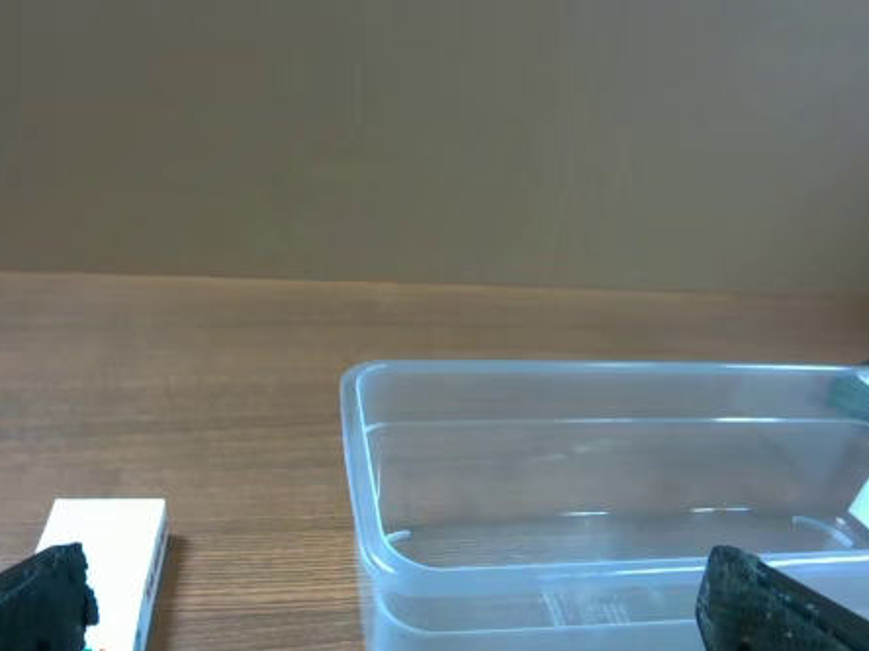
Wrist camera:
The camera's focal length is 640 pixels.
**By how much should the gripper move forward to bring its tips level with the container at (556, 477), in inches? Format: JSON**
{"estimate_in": 8.2}

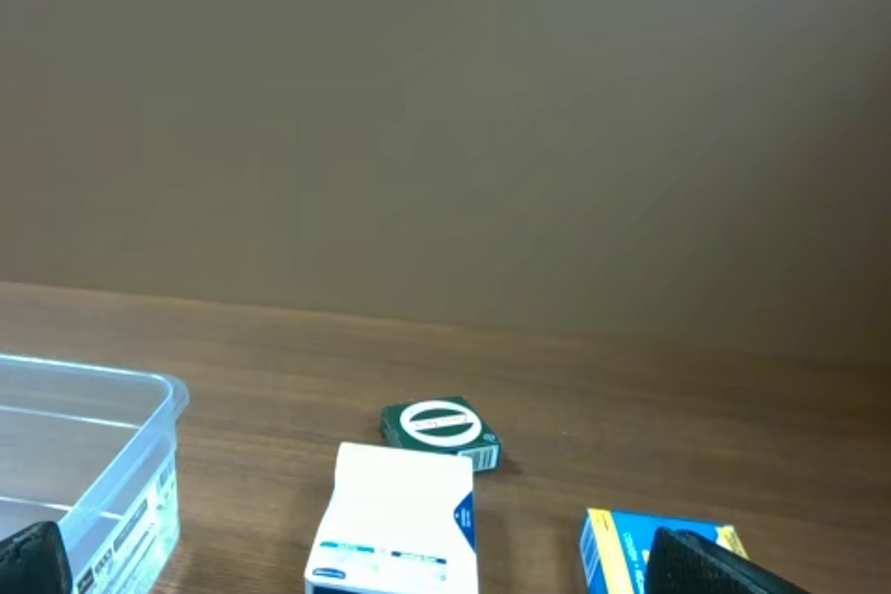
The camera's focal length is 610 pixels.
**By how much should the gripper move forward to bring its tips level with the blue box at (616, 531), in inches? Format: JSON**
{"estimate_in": 7.2}

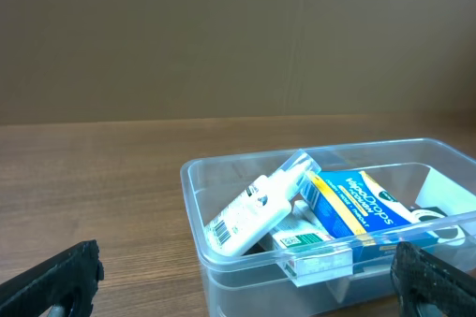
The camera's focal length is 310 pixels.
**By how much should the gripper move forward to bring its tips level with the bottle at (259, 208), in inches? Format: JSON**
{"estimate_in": 5.9}

